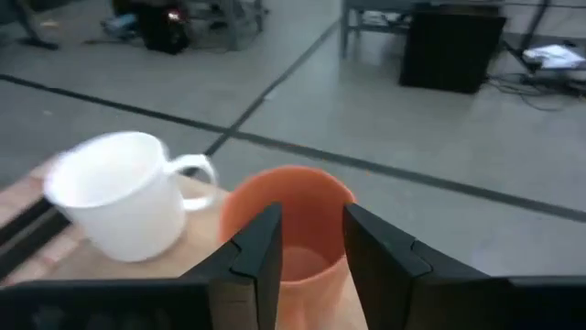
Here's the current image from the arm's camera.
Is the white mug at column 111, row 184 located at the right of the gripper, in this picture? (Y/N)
N
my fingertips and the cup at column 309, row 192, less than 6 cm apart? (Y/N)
N
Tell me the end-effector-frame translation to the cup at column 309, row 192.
0.1 in right, 1.3 in down and 3.5 in forward
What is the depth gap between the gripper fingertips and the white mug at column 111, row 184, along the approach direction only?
4.5 in
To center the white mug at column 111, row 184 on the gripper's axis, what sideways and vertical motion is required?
6.0 in left and 1.6 in down
